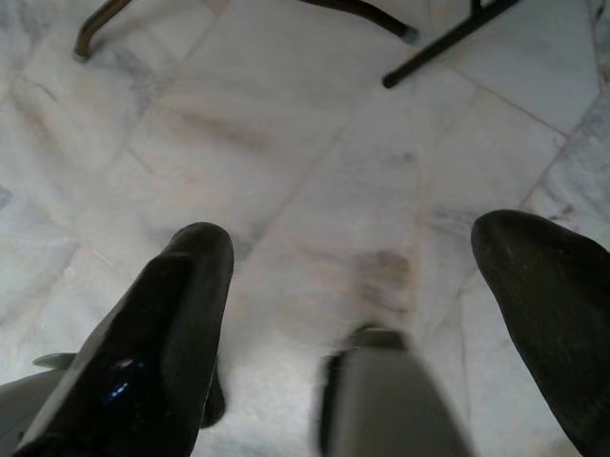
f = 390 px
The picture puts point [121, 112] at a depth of 714 mm.
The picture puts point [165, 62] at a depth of 713 mm.
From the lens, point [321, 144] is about 667 mm away.
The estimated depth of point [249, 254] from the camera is 664 mm.
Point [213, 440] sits 648 mm from the camera.
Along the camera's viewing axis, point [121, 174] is 704 mm out.
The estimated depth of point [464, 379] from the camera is 615 mm.
